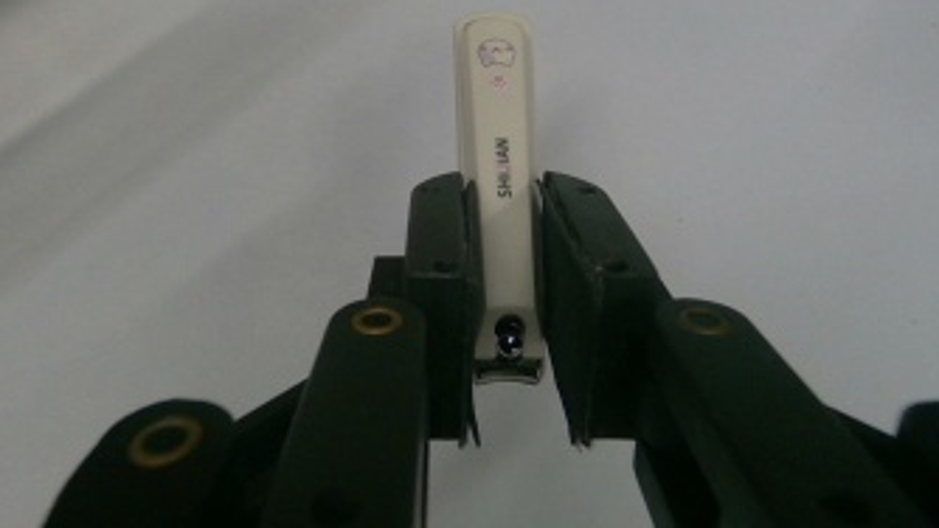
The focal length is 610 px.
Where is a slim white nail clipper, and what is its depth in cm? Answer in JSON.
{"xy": [493, 71], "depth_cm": 9.8}
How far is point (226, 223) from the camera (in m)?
0.16
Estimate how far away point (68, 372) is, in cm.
14.1
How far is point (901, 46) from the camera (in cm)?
18.1
